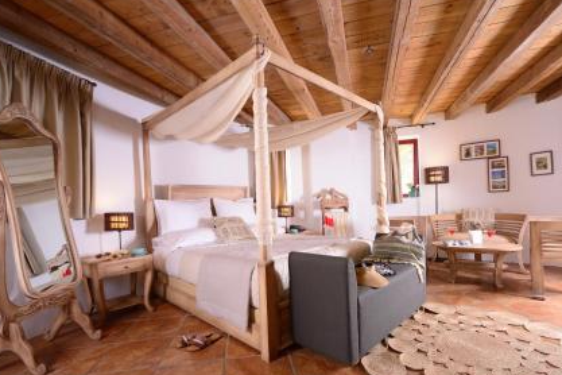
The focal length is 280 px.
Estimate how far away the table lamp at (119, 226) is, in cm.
279.1
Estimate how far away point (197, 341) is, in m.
2.166
